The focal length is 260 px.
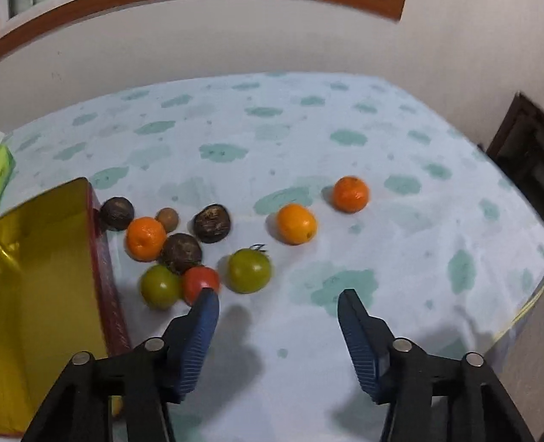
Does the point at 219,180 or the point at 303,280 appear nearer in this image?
the point at 303,280

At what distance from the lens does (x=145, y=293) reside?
0.607 ft

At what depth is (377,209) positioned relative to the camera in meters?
0.299

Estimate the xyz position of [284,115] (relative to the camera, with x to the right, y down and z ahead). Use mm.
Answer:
(22, -184, 432)

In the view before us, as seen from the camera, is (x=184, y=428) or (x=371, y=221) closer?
(x=184, y=428)

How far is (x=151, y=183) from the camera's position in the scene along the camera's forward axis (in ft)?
0.962

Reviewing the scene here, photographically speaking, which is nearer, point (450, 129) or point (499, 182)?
point (499, 182)

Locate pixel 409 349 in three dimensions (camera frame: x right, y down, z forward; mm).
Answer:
(43, 41, 68)

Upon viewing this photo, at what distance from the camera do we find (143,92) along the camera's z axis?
48.0 centimetres

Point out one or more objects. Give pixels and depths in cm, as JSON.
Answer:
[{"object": "larger green tomato", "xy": [249, 270], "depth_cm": 20.3}, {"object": "counter", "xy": [404, 244], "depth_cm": 26.8}]

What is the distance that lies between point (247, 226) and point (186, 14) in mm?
689

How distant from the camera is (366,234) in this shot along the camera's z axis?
27.3 cm

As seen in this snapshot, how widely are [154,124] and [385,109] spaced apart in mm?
485

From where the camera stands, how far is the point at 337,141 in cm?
39.1

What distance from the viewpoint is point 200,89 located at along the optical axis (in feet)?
1.603

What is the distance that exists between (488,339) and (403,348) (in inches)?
9.61

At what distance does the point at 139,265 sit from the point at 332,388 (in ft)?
0.656

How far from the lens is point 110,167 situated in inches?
12.15
